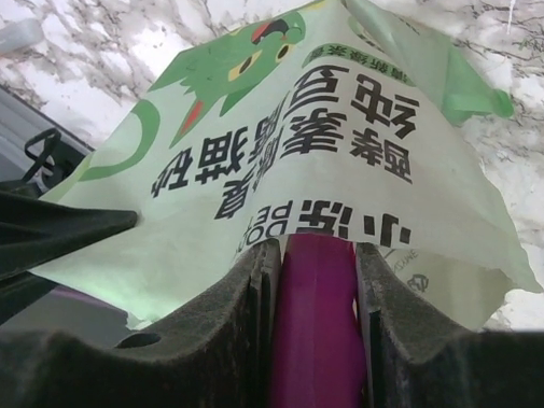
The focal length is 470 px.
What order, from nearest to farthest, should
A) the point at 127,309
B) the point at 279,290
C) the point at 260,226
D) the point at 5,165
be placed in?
the point at 279,290 < the point at 260,226 < the point at 127,309 < the point at 5,165

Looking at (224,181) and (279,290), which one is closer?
(279,290)

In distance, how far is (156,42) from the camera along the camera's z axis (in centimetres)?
45.3

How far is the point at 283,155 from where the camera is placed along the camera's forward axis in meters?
0.162

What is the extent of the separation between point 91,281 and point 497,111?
0.859 ft

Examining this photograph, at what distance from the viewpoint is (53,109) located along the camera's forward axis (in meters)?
0.571

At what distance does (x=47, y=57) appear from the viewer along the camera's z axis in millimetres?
545

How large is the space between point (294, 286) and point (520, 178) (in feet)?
0.870

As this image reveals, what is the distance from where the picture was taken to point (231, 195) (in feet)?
0.651

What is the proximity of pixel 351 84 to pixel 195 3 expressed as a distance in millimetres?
281

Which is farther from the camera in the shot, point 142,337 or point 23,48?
point 23,48

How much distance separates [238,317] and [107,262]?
0.120 meters

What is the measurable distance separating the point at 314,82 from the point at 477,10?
0.179 meters

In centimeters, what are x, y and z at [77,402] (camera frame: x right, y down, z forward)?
(-1.6, 1.6, 4.1)

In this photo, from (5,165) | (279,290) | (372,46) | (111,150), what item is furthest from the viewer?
(5,165)

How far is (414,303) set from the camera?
3.56 inches

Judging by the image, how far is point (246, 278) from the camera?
11.0cm

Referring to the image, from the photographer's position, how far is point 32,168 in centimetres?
52.8

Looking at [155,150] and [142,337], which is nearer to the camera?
[142,337]

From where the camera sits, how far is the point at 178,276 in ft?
0.594

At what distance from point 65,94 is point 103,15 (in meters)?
0.116

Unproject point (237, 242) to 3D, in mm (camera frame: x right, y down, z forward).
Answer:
(-12, 14, 176)

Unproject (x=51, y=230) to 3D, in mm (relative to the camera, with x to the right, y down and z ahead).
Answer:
(-95, 11, 218)
